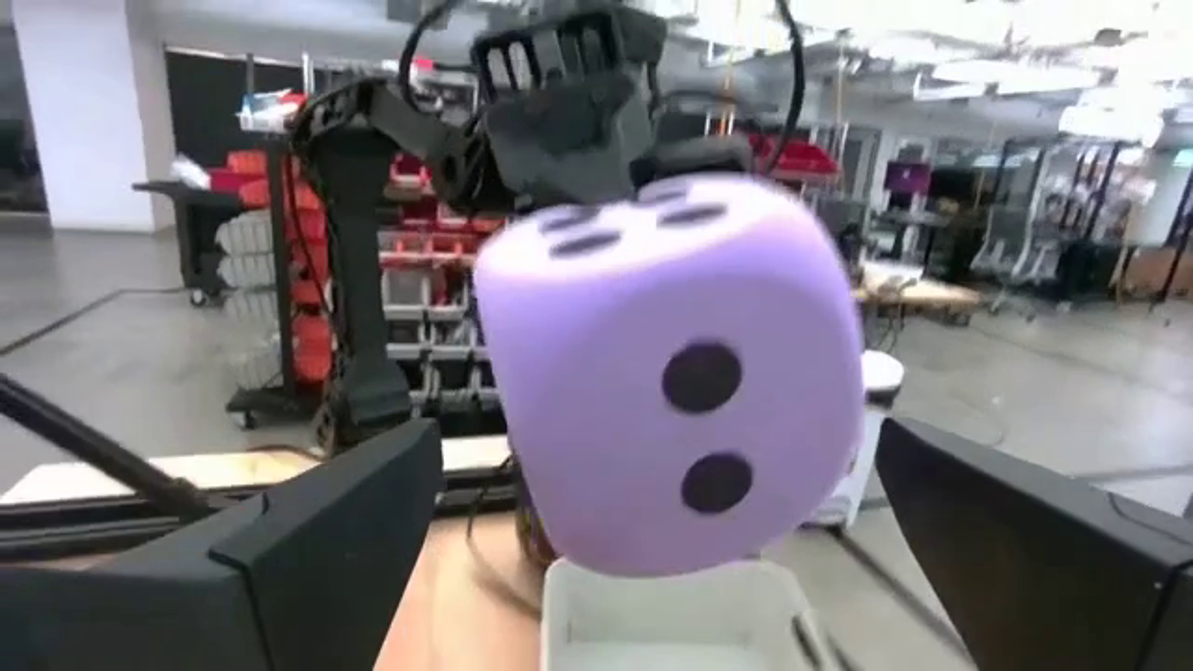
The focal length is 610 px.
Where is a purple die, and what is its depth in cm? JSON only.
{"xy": [668, 314], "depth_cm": 11.3}
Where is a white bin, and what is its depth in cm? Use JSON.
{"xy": [718, 617], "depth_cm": 50.6}
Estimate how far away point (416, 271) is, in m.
2.17
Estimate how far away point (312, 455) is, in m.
0.74
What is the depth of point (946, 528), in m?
0.09
